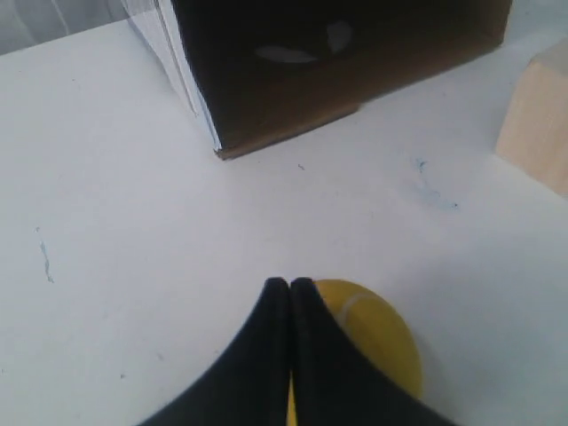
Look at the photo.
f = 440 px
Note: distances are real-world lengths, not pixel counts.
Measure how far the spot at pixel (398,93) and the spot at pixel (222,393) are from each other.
Looks like 29.7 cm.
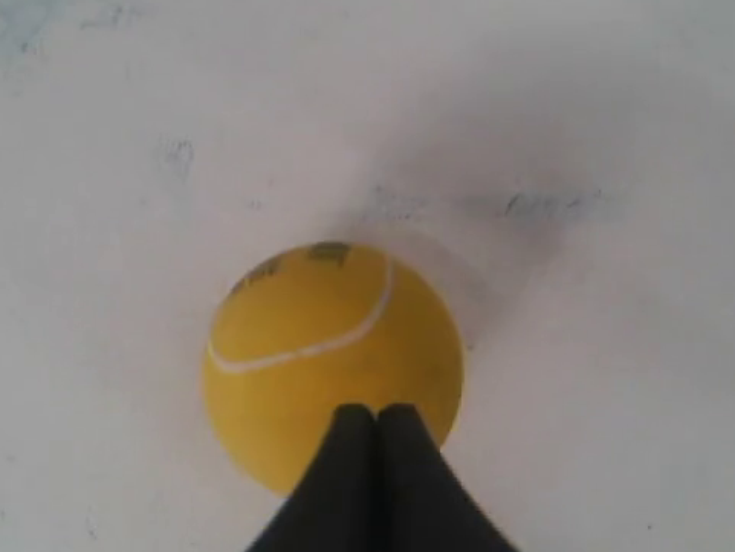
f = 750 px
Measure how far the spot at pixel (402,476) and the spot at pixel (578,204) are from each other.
Looks like 14.8 cm.
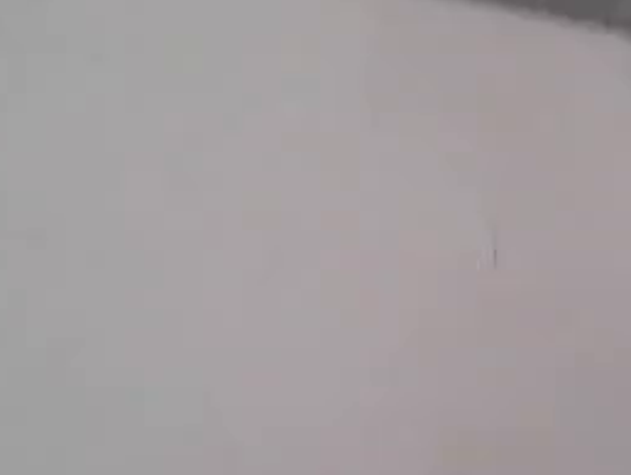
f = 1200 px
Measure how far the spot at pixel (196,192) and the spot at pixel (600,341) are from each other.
Looks like 17.1 cm.
